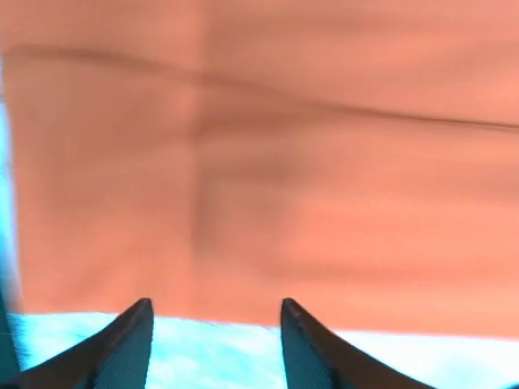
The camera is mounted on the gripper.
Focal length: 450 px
What is the distance that the fingertips are from the orange cloth at [353, 144]? [centimetres] Just the number.

10.1

